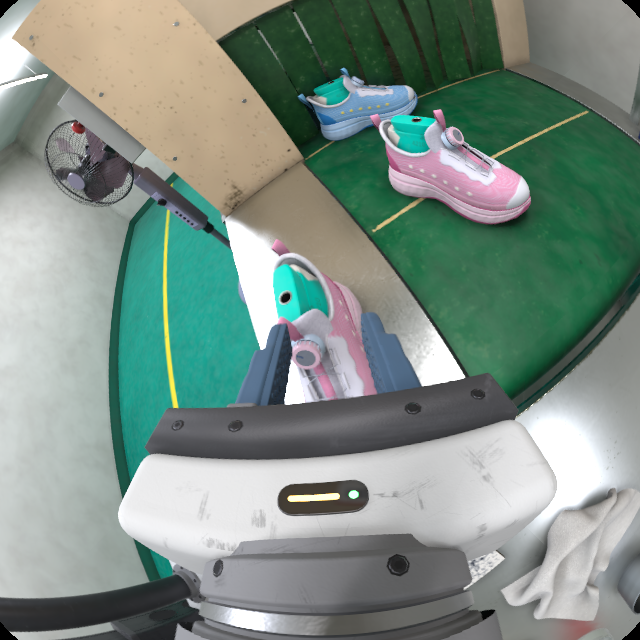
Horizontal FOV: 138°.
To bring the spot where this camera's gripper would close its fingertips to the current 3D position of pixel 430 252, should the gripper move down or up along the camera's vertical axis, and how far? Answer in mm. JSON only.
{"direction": "up", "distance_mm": 102}

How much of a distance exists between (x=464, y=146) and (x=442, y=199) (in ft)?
0.304

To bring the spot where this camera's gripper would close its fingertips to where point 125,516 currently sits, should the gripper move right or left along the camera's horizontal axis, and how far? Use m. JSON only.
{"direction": "left", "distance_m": 0.051}

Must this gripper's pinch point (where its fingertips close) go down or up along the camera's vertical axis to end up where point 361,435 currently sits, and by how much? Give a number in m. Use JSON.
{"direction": "down", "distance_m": 0.021}

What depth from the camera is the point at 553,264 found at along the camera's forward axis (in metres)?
0.252

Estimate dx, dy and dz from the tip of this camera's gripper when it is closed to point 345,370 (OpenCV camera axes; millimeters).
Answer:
(21, 40, 83)

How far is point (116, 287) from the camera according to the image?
105.34 inches

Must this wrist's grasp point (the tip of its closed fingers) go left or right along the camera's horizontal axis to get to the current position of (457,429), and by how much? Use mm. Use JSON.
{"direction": "right", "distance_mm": 31}

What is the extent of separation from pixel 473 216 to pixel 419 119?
0.157 m

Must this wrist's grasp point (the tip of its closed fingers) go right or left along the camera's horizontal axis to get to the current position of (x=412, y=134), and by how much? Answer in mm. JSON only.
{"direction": "right", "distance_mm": 123}

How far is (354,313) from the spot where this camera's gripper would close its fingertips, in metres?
0.160

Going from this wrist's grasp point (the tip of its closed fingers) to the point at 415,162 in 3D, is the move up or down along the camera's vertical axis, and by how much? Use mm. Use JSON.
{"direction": "up", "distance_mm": 234}

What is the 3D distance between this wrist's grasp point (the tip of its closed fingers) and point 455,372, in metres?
0.192

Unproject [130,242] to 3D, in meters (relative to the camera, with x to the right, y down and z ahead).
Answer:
(-2.956, -1.209, 3.282)

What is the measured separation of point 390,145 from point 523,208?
21.0cm

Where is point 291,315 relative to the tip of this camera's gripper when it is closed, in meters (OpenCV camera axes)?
(-0.029, -0.012, 0.072)

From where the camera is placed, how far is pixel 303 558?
3.0 centimetres

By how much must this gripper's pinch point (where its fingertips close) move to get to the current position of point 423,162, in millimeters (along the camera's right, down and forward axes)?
(142, -229, 145)

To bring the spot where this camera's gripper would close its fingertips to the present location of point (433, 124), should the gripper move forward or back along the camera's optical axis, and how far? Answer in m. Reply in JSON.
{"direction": "forward", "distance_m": 0.088}

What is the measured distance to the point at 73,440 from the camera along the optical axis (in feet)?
4.425
